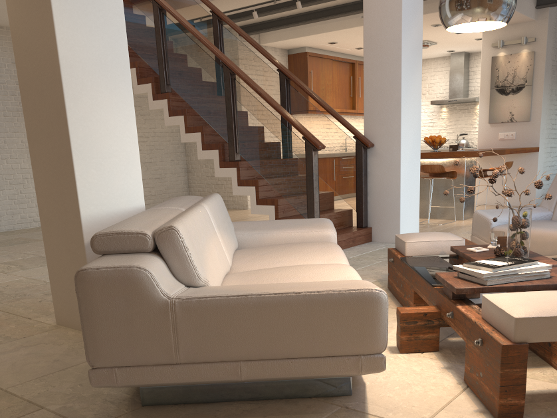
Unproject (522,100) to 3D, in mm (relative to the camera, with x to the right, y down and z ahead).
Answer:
(3800, -1673, 9338)

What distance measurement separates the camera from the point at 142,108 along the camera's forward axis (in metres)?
10.8

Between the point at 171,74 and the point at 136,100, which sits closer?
the point at 171,74

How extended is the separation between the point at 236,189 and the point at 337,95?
632 cm

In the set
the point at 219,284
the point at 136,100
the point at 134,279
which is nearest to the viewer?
the point at 134,279

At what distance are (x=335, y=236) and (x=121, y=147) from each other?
1.48m

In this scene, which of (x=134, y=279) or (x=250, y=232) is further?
(x=250, y=232)

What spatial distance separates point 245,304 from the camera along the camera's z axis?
205cm

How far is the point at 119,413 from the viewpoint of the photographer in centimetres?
229

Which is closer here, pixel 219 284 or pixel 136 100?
pixel 219 284

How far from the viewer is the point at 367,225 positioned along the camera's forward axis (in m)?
6.46

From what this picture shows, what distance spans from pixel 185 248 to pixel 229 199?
343 inches

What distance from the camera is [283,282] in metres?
2.66

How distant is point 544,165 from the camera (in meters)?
9.50

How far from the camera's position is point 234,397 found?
7.69ft

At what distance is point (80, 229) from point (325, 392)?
69.4 inches

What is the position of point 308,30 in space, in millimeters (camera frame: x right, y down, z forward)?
(497, -2874, 10184)

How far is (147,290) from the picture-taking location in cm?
205

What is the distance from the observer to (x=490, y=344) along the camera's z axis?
212 centimetres

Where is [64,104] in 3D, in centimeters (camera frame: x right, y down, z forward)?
(-113, -54, 327)

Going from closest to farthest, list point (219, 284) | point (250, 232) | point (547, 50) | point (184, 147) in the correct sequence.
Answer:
point (219, 284), point (250, 232), point (547, 50), point (184, 147)

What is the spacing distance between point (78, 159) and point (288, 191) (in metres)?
2.87

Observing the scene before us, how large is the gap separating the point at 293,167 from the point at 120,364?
3.97m
